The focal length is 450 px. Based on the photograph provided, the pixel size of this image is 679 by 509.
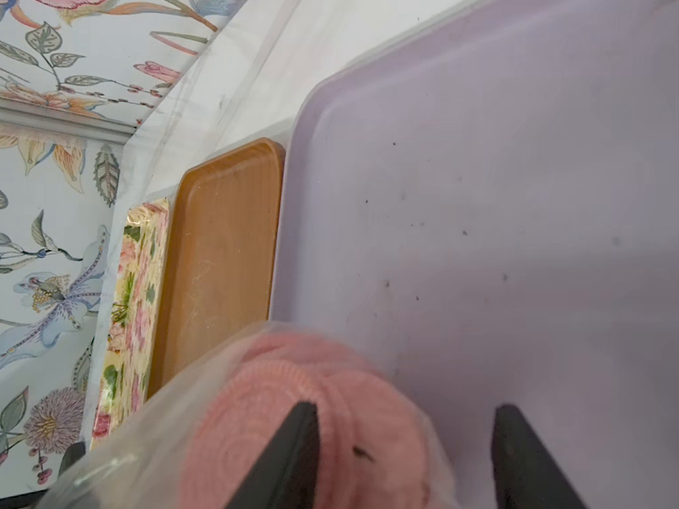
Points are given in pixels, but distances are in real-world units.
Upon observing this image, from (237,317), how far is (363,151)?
0.150 meters

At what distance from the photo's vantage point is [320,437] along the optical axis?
9.8cm

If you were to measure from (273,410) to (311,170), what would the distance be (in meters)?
0.148

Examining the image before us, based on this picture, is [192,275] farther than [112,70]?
No

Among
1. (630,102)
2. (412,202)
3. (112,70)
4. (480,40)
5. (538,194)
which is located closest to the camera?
(630,102)

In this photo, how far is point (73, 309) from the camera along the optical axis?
2.758ft

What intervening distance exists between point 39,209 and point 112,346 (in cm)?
34.5

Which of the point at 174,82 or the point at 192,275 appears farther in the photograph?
the point at 174,82

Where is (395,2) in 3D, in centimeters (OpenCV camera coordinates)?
(2.6, -10.9, 19.2)

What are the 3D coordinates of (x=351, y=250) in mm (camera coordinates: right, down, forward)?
(6, -3, 200)

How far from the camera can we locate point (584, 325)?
0.358ft

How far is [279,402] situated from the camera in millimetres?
107

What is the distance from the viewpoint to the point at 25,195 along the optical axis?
79.9cm

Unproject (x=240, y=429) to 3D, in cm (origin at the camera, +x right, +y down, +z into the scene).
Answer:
(-2.1, 3.5, 11.0)

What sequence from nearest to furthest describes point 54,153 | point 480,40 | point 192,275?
point 480,40 → point 192,275 → point 54,153

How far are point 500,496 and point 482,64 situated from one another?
116 mm

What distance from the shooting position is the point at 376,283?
0.184m

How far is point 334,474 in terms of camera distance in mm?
97

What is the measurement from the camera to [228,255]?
0.330 metres

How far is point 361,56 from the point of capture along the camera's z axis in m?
0.214

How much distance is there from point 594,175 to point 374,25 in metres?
0.139

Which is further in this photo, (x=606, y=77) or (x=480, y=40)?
(x=480, y=40)

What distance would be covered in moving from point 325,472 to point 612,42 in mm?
117
